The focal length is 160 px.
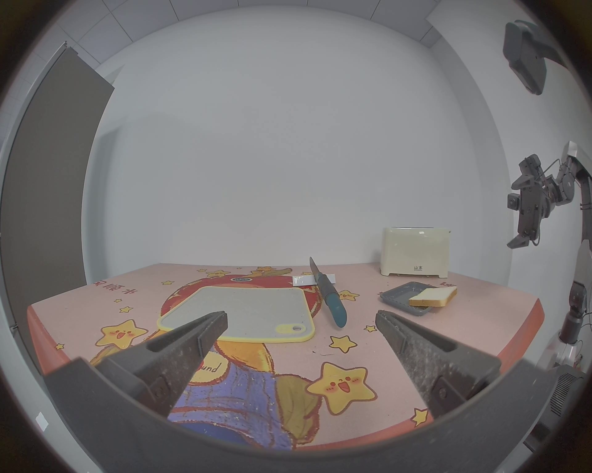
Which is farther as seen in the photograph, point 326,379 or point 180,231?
point 180,231

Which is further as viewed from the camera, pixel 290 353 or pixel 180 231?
pixel 180 231

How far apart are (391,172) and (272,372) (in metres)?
0.839

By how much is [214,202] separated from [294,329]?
584 mm

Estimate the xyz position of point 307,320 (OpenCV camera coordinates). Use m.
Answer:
(0.014, 0.136, 0.250)

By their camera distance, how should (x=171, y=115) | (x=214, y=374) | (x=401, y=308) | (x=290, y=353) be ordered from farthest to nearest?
(x=171, y=115), (x=401, y=308), (x=290, y=353), (x=214, y=374)

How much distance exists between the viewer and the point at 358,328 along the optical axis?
0.740 ft

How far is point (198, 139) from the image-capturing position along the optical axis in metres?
0.584

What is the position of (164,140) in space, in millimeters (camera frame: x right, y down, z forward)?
(-643, -471, 560)

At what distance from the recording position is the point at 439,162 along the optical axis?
649 mm

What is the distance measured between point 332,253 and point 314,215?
0.565ft

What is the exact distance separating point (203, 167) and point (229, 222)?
0.883 ft

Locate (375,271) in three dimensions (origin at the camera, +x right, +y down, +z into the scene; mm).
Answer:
(277, 121, 542)

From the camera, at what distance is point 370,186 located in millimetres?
668

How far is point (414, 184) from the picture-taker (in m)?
0.683

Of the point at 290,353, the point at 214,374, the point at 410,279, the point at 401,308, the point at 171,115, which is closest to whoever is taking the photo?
the point at 214,374

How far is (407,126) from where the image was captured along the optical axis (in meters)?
0.622

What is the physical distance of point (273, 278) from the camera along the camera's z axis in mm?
482

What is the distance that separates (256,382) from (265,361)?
33 mm

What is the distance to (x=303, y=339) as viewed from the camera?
0.202 meters

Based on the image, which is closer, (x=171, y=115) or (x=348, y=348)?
(x=348, y=348)

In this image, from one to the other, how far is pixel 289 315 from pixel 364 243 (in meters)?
0.520

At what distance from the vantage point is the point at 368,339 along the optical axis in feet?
0.638
